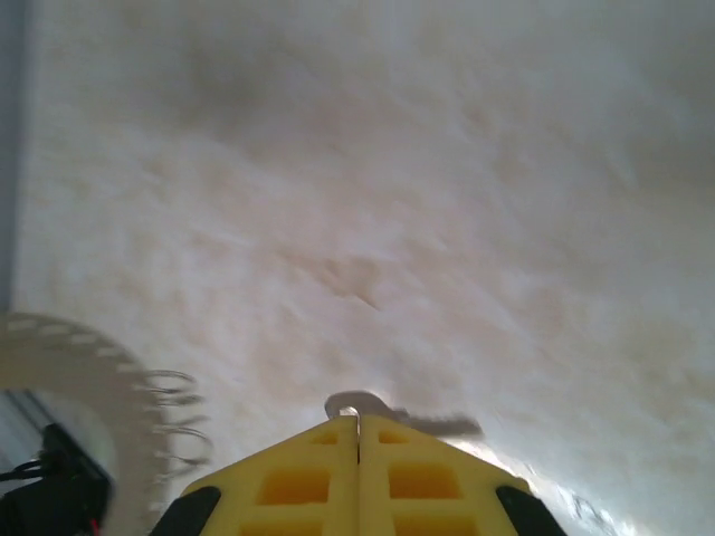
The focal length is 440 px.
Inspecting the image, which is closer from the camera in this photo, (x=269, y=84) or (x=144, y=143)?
(x=269, y=84)

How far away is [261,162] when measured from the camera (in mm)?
299

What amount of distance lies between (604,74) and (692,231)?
0.241 ft

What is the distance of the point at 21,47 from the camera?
1.846 ft

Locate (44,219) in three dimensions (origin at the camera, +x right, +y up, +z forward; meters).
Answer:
(-0.367, 0.062, 0.508)

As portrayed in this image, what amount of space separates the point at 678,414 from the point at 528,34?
0.174 m

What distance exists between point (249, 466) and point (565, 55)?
0.206 m

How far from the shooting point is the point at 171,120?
358 mm

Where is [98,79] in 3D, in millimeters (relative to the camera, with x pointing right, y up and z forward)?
(-253, 189, 425)

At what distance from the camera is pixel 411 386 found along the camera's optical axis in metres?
0.239

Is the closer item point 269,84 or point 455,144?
point 455,144

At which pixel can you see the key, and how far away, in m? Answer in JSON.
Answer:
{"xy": [360, 404], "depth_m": 0.259}

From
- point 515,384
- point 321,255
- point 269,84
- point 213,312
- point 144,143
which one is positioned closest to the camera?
point 515,384

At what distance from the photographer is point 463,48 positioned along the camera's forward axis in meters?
0.217

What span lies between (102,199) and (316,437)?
0.436 m

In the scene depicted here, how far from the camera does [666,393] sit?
174 millimetres

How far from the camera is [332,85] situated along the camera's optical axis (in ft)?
0.863

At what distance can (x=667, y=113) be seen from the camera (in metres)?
0.171
